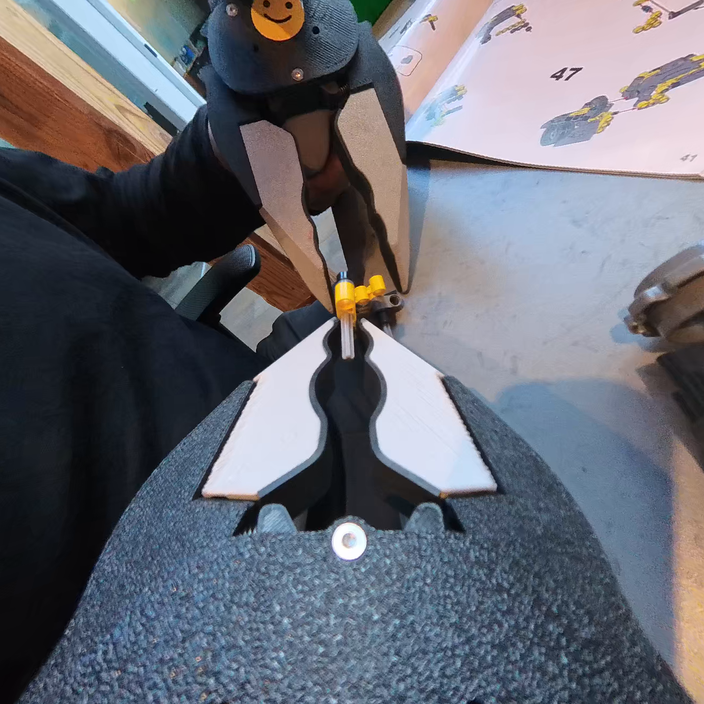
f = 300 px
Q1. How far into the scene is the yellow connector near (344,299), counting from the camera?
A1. About 132 millimeters

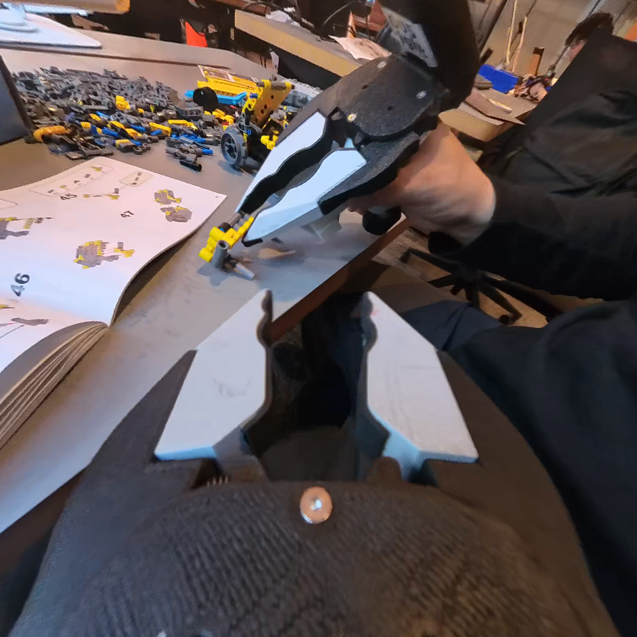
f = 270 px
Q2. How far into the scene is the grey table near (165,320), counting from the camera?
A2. About 166 millimeters

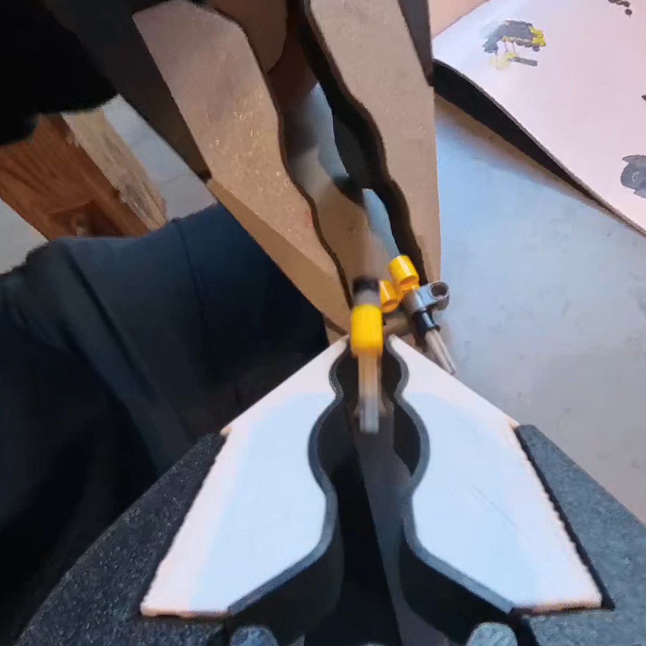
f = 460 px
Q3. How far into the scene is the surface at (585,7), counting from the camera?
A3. About 204 millimeters

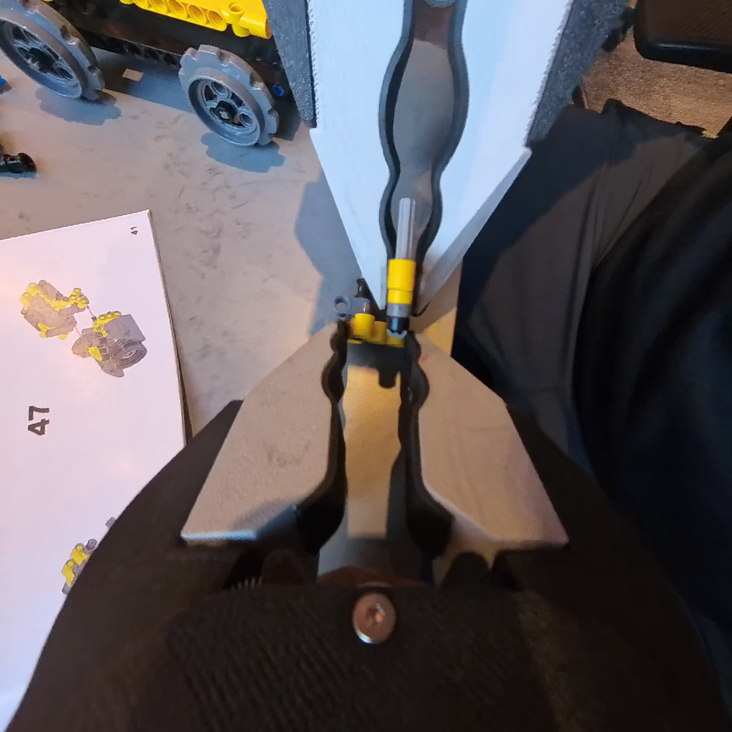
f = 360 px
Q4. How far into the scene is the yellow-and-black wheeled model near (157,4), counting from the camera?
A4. About 146 millimeters

